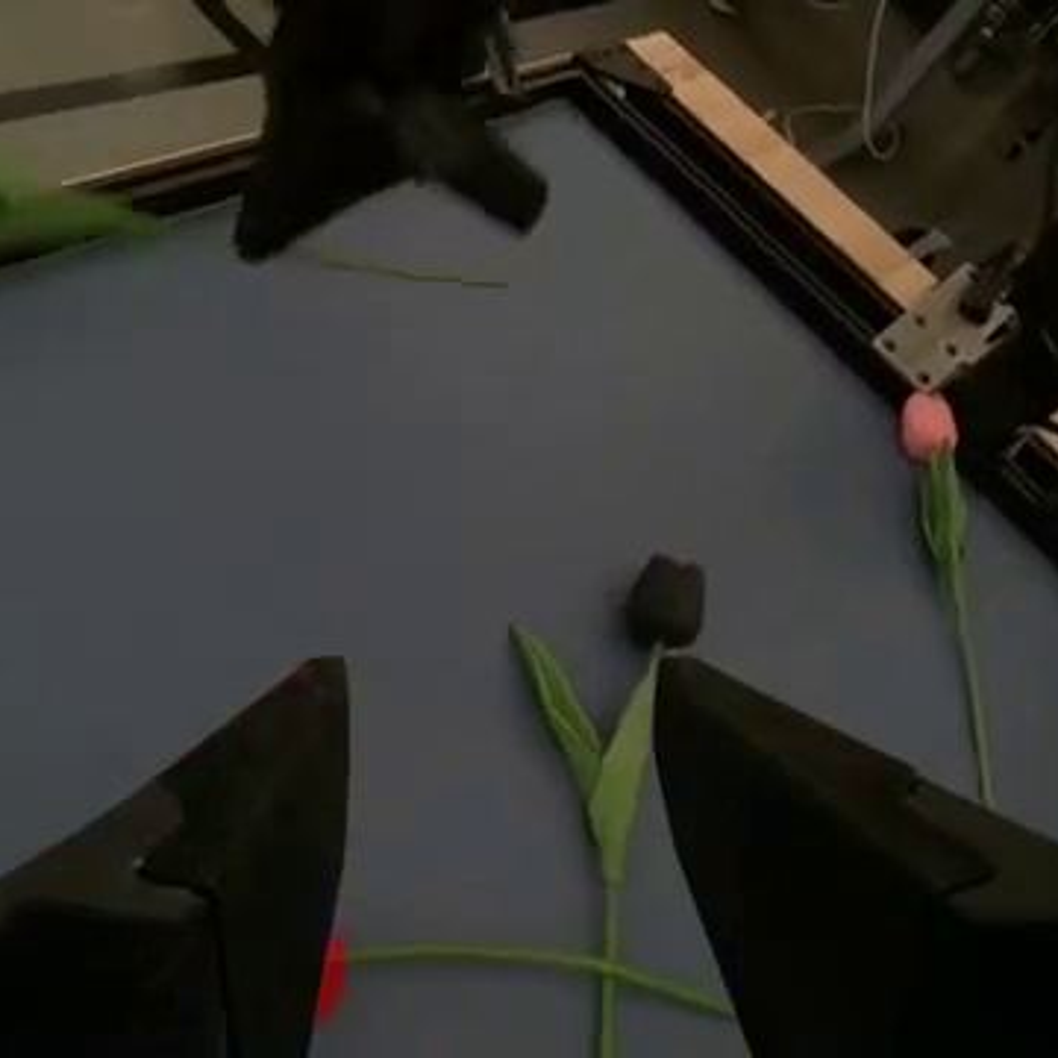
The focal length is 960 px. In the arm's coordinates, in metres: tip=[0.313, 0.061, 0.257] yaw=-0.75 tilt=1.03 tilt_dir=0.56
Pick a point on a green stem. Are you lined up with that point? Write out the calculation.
Green stem: pixel (409, 953)
Spot straight below the gripper: (141, 1030)
Gap right in the picture ≈ 0.089 m
Gap up in the picture ≈ 0.029 m
Picture right, in the arm's axes = (cos(yaw), sin(yaw)) = (cos(-0.75), sin(-0.75)) = (0.732, -0.682)
Picture up, in the arm's axes = (-sin(yaw), cos(yaw)) = (0.682, 0.732)
Move = gap right · picture right + gap up · picture up = 0.089 · (0.732, -0.682) + 0.029 · (0.682, 0.732) = (0.085, -0.039) m
New position = tip + move = (0.313, 0.061) + (0.085, -0.039) = (0.398, 0.022) m
Distance to move = √(0.085² + (-0.039)²) = 0.094 m
Lined up (within 0.02 m)? 0.094 ≥ 0.02, so no
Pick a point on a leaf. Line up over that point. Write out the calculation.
Leaf: pixel (568, 721)
Spot straight below the gripper: (141, 1030)
Gap right in the picture ≈ 0.155 m
Gap up in the picture ≈ 0.125 m
Picture right, in the arm's axes = (cos(yaw), sin(yaw)) = (cos(-0.75), sin(-0.75)) = (0.732, -0.682)
Picture up, in the arm's axes = (-sin(yaw), cos(yaw)) = (0.682, 0.732)
Move = gap right · picture right + gap up · picture up = 0.155 · (0.732, -0.682) + 0.125 · (0.682, 0.732) = (0.199, -0.014) m
New position = tip + move = (0.313, 0.061) + (0.199, -0.014) = (0.512, 0.047) m
Distance to move = √(0.199² + (-0.014)²) = 0.199 m
Already lined up (within 0.02 m)? 0.199 ≥ 0.02, so no
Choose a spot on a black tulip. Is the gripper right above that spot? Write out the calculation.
Black tulip: pixel (665, 612)
Spot straight below the gripper: (141, 1030)
Gap right in the picture ≈ 0.198 m
Gap up in the picture ≈ 0.176 m
Picture right, in the arm's axes = (cos(yaw), sin(yaw)) = (cos(-0.75), sin(-0.75)) = (0.732, -0.682)
Picture up, in the arm's axes = (-sin(yaw), cos(yaw)) = (0.682, 0.732)
Move = gap right · picture right + gap up · picture up = 0.198 · (0.732, -0.682) + 0.176 · (0.682, 0.732) = (0.265, -0.006) m
New position = tip + move = (0.313, 0.061) + (0.265, -0.006) = (0.578, 0.055) m
Distance to move = √(0.265² + (-0.006)²) = 0.265 m
Lined up (within 0.02 m)? 0.265 ≥ 0.02, so no
